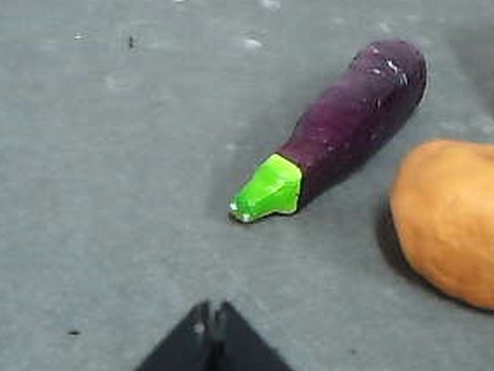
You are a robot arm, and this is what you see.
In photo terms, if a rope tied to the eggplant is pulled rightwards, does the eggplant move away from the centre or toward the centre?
away from the centre

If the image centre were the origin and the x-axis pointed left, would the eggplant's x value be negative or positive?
negative

